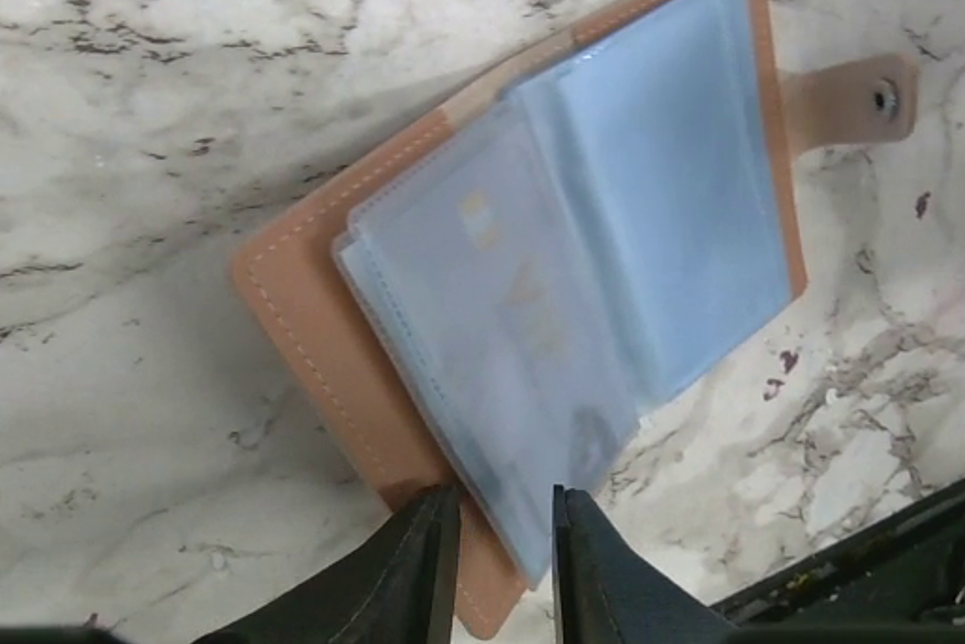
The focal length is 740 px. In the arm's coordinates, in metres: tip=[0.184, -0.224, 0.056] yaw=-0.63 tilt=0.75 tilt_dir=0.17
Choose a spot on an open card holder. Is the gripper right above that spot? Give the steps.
Open card holder: at (551, 254)
Where the gripper would land: (481, 488)
Error right in the image ≈ 0.028 m
Error up in the image ≈ 0.045 m
Image right, in the arm's axes = (cos(yaw), sin(yaw)) = (cos(-0.63), sin(-0.63)) = (0.808, -0.589)
Image up, in the arm's axes = (-sin(yaw), cos(yaw)) = (0.589, 0.808)
Move = error right * image right + error up * image up = 0.028 * (0.808, -0.589) + 0.045 * (0.589, 0.808) = (0.049, 0.020) m
Target = tip + move = (0.184, -0.224) + (0.049, 0.020) = (0.233, -0.204) m
Distance to move = sqrt(0.049^2 + 0.020^2) = 0.053 m
Lined up (within 0.02 m)? 0.053 >= 0.02, so no
